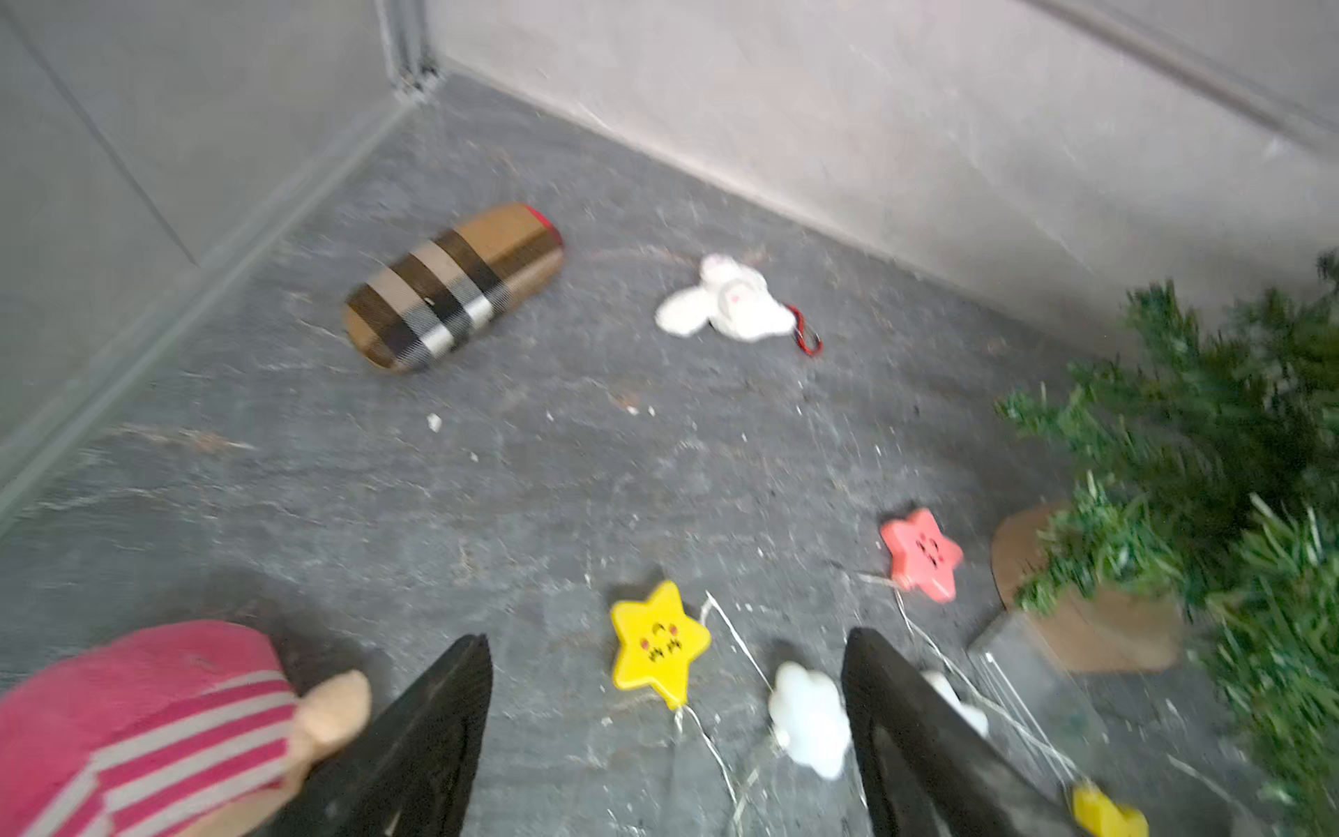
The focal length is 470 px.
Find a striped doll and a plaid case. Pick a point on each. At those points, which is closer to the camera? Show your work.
Striped doll: at (144, 724), depth ≈ 15.7 cm
Plaid case: at (457, 285), depth ≈ 30.7 cm
Compare the depths: 15.7 < 30.7
Closer: striped doll
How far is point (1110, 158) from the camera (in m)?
0.419
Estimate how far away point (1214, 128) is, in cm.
38.5
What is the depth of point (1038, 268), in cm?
51.2
